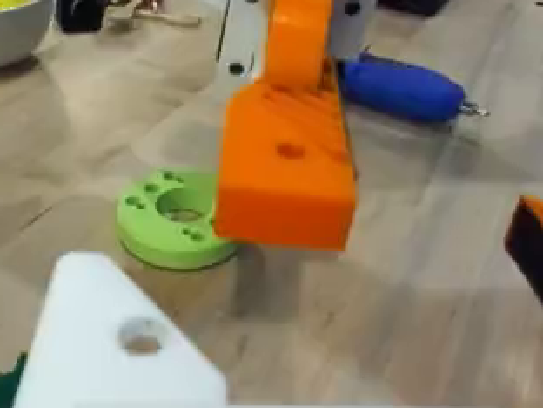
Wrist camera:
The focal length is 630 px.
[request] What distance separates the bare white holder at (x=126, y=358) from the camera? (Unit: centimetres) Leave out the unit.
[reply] 14.1
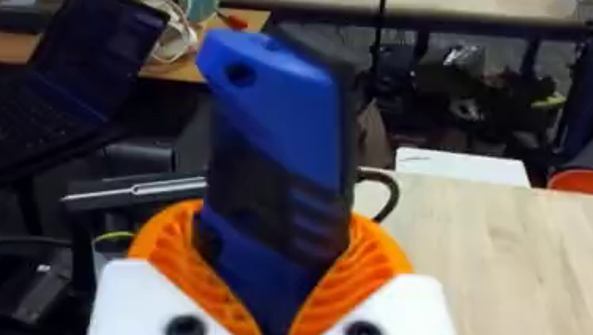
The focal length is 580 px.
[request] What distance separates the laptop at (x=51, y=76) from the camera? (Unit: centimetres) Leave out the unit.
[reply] 101.7
